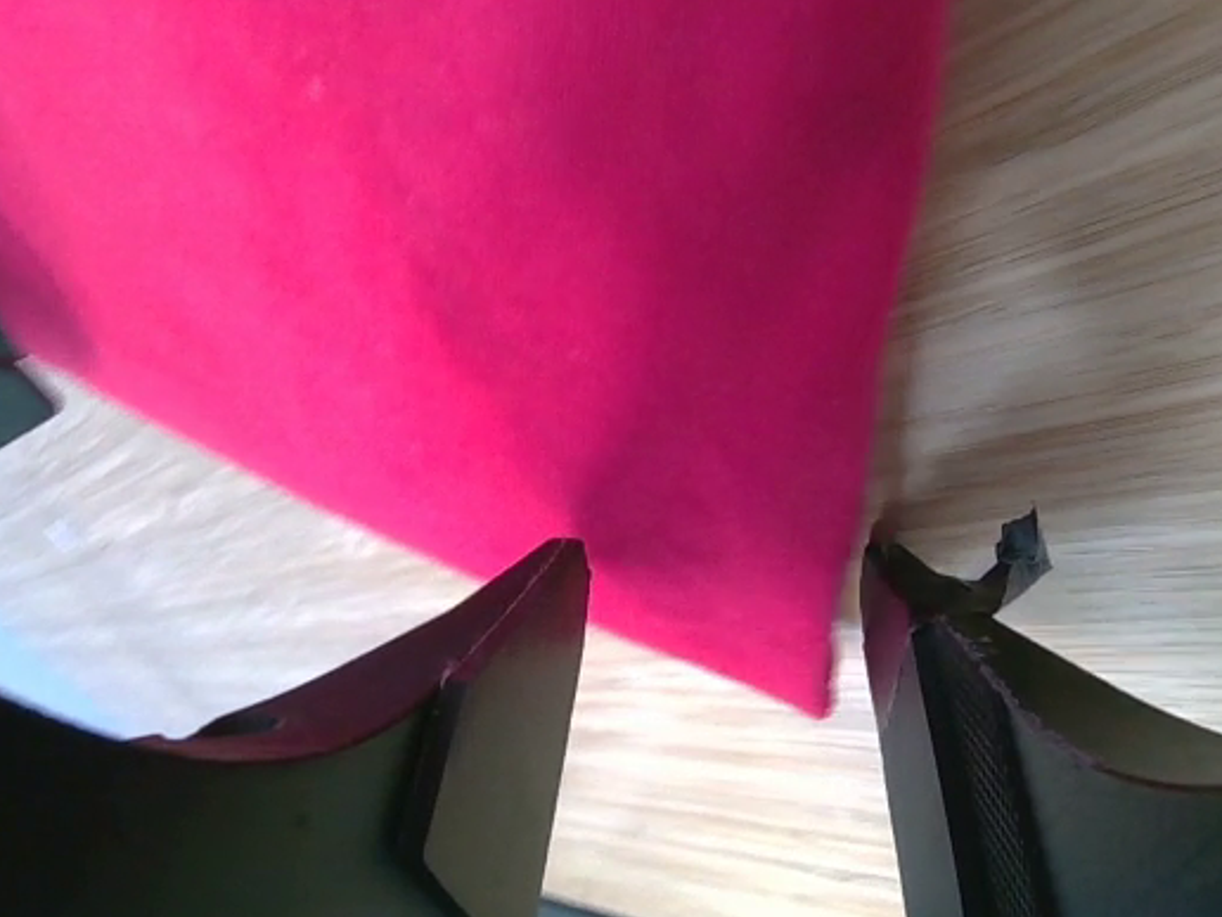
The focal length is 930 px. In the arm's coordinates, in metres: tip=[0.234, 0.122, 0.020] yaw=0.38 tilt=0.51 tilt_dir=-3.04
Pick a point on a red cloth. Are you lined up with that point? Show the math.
Red cloth: at (481, 204)
Spot straight below the gripper: (735, 546)
Error right in the picture ≈ -0.037 m
Error up in the picture ≈ 0.053 m
Picture right, in the arm's axes = (cos(yaw), sin(yaw)) = (cos(0.38), sin(0.38)) = (0.929, 0.371)
Picture up, in the arm's axes = (-sin(yaw), cos(yaw)) = (-0.371, 0.929)
Move = error right * picture right + error up * picture up = -0.037 * (0.929, 0.371) + 0.053 * (-0.371, 0.929) = (-0.054, 0.036) m
Goal = tip + move = (0.234, 0.122) + (-0.054, 0.036) = (0.180, 0.158) m
Distance to move = sqrt((-0.054)^2 + 0.036^2) = 0.065 m
Lined up (within 0.02 m)? 0.065 >= 0.02, so no
